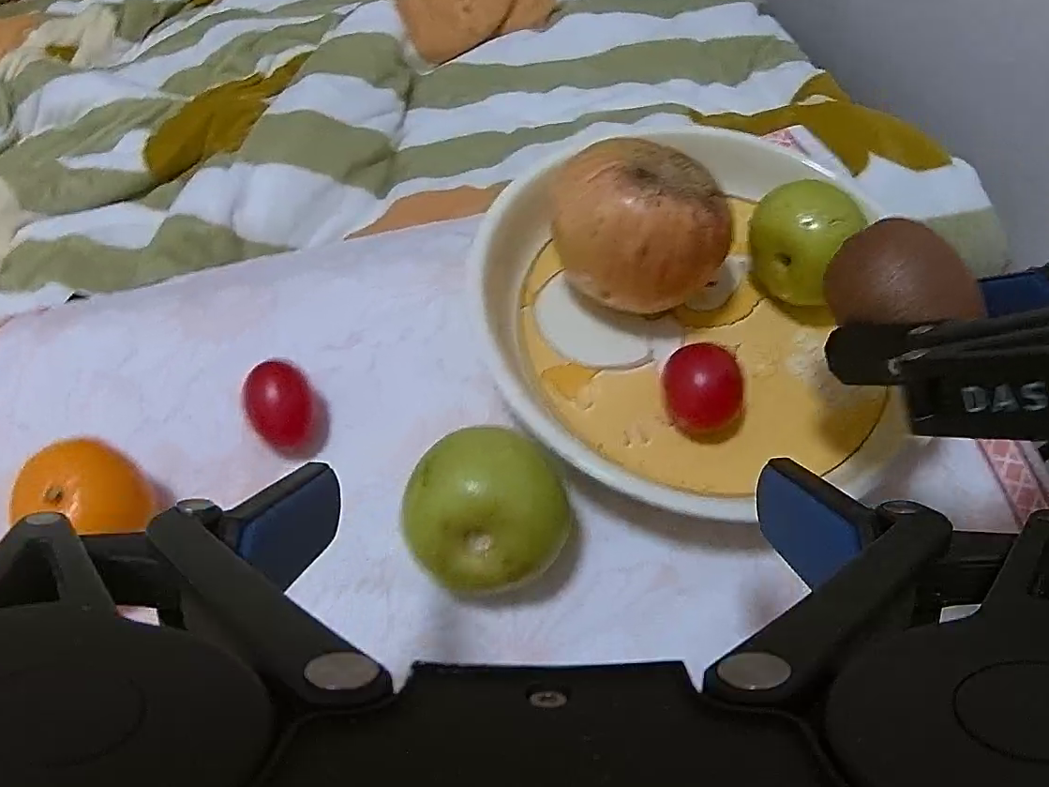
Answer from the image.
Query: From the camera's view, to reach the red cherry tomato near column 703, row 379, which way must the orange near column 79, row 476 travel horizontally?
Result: right
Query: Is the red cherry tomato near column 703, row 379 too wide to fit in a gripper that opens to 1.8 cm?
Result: yes
